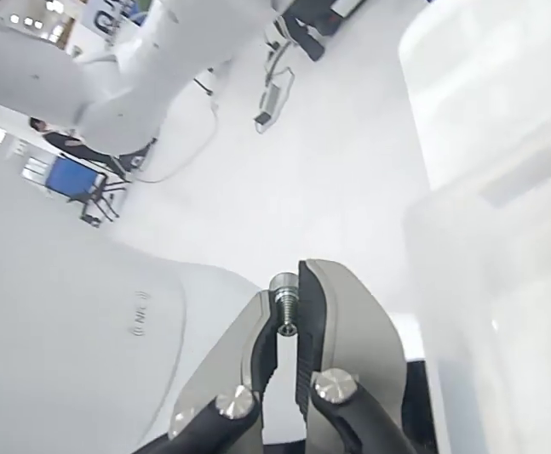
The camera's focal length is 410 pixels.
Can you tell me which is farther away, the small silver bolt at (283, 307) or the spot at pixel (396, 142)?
spot at pixel (396, 142)
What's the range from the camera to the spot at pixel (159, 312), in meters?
0.325
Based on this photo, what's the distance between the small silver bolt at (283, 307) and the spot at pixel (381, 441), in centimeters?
5.5
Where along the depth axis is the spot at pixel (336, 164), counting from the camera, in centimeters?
192.9
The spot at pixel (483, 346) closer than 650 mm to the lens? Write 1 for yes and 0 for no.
1
